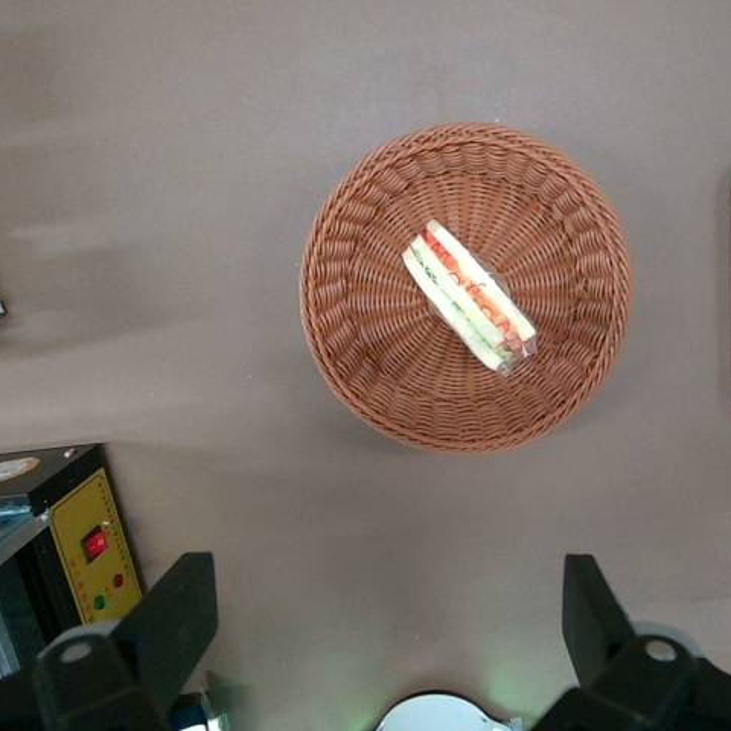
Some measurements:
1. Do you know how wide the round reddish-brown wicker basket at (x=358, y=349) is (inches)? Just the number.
11.4
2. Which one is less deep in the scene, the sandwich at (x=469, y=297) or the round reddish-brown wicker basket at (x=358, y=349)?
sandwich
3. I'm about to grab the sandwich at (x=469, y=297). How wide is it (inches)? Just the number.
2.1
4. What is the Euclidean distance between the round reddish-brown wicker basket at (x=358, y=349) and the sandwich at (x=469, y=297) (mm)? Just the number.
141
